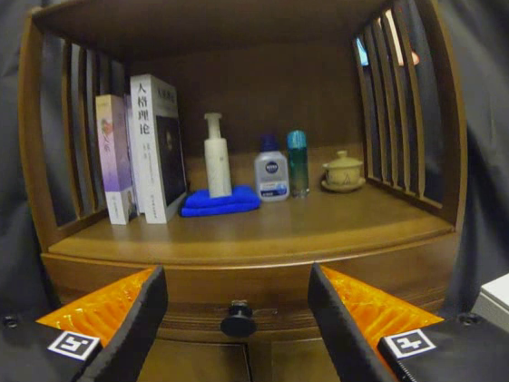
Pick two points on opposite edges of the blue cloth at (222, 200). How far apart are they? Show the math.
Physical size ~ 12.9 cm
Edges: (182, 205), (258, 196)
Size in pixels = sqrt((258 - 182)**2 + (205 - 196)**2) = 77 px
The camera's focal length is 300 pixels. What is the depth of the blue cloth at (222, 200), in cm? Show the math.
Distance from the camera = focal length * physical size / size in pixels = 300 * 12.9 / 77 = 50.3 cm
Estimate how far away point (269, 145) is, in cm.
53.5
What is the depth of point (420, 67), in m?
1.02
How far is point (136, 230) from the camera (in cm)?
42.4
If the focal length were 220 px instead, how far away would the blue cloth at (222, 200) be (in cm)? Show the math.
Distance from the camera = focal length * physical size / size in pixels = 220 * 12.9 / 77 = 36.9 cm
